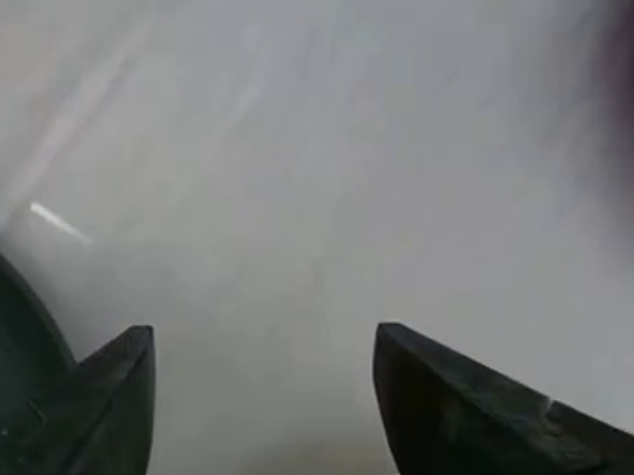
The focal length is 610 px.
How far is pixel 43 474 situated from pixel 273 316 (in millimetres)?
176

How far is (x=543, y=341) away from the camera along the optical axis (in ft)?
0.868

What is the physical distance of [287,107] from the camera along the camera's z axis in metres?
0.234

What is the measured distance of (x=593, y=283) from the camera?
27.3cm

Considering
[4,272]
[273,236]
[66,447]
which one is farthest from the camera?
[273,236]

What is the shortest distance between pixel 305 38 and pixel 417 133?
0.058m

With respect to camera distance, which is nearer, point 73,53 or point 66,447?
point 66,447

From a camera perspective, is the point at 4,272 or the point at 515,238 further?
the point at 515,238

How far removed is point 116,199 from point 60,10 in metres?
0.072

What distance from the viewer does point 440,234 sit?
252mm

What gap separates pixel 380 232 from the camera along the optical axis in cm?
24.4

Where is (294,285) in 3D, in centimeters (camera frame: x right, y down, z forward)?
(-1.0, 1.8, 23.2)

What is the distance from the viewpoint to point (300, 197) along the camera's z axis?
234mm

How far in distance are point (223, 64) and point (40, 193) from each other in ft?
0.273

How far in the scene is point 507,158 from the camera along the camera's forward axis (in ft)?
0.864

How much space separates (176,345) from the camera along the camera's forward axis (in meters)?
0.217

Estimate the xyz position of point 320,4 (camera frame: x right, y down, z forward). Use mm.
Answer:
(0, -90, 240)

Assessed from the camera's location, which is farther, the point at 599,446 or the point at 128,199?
the point at 128,199

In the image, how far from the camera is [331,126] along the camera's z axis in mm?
240

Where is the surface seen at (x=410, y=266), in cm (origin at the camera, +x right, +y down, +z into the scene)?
(3.5, 1.1, 24.8)

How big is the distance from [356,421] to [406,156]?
10.6 cm

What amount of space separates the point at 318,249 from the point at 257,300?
0.031m

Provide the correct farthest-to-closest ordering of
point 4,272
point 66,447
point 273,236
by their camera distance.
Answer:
point 273,236 > point 4,272 > point 66,447
